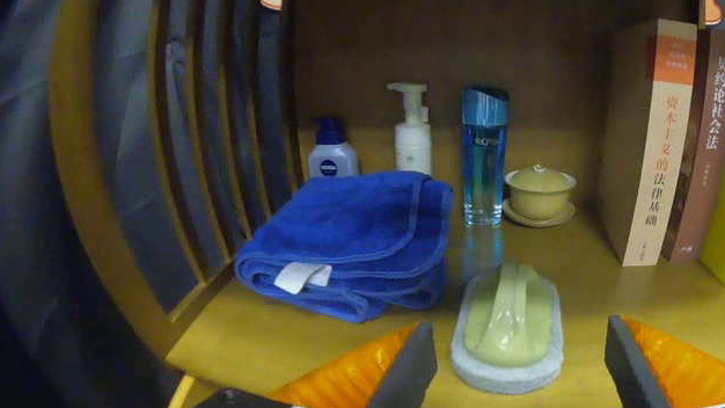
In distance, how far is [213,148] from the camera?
13.80 inches

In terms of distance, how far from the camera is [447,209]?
0.339 metres

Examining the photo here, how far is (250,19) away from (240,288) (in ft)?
1.013

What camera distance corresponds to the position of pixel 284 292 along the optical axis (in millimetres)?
318

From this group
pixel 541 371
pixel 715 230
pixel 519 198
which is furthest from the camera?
pixel 519 198

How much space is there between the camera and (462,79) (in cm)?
42.5

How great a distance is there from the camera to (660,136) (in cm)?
24.2

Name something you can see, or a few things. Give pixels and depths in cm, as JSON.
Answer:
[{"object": "small bottle", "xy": [332, 152], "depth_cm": 46.4}, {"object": "blue tumbler", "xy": [482, 152], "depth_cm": 39.8}, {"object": "countertop", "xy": [690, 314], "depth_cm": 21.2}, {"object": "lidded cup", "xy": [540, 195], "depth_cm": 37.2}, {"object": "white pump bottle", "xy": [412, 129], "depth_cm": 42.8}, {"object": "folded blue towel", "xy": [350, 241], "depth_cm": 31.5}]

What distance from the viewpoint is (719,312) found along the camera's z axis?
20.0 cm

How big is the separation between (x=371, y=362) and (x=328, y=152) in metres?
0.370

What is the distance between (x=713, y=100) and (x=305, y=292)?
1.329 ft

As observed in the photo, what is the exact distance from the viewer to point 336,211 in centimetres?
34.2

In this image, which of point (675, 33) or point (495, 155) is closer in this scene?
point (675, 33)

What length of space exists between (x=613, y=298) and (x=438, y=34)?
0.386 metres

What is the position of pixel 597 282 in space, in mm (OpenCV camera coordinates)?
(205, 87, 289)

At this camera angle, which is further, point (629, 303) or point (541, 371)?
point (629, 303)

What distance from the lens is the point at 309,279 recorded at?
0.978 ft

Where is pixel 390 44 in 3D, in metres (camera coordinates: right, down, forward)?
(0.021, -0.221, 0.431)
